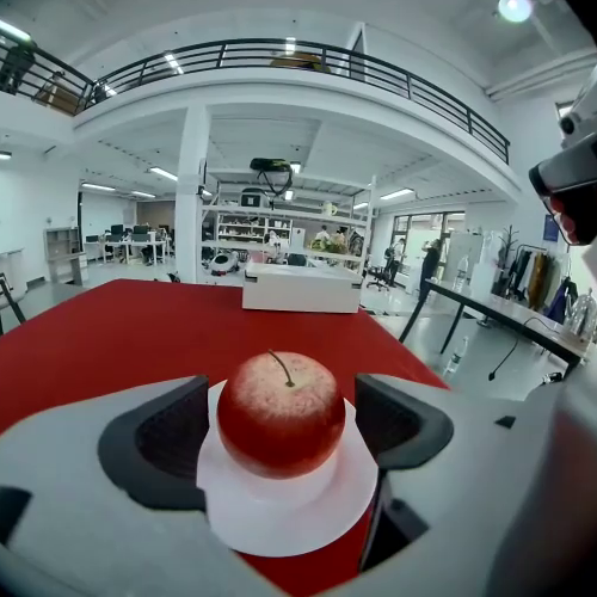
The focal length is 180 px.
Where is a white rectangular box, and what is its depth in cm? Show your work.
Location: (270, 285)
Edges: (244, 286), (360, 290)
Size in the image = √((360 - 244)² + (290 - 286)²) = 116 px
Actual size ≈ 24.0 cm
Depth = focal length · actual size / size in the image = 180 · 24.0 / 116 = 37.2 cm
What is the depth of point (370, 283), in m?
5.013
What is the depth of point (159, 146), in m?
2.561
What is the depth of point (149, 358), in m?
0.187
